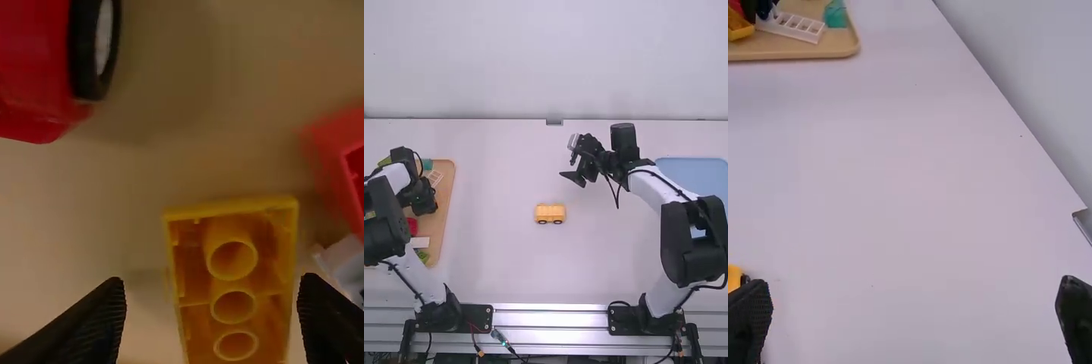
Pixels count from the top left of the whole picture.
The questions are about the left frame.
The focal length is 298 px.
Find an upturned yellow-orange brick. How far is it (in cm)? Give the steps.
Position in the image: (233, 309)
Opposite edges: (169, 279), (292, 279)
Span in the image = 292 - 169 = 123 px
Physical span ≈ 3.4 cm
Distance from the camera = focal length × physical span / span in the image = 298 × 3.4 / 123 = 8.2 cm
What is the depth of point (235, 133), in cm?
8.6
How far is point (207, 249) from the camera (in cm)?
7.7
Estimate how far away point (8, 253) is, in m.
0.092
